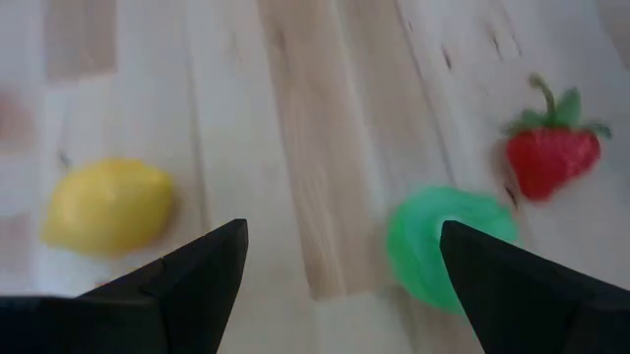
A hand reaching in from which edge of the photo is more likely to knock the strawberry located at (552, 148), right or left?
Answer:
right
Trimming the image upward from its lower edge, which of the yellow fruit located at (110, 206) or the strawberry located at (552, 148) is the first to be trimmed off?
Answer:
the yellow fruit
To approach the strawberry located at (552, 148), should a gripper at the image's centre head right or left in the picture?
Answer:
right
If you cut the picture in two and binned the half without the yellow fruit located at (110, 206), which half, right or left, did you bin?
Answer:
right
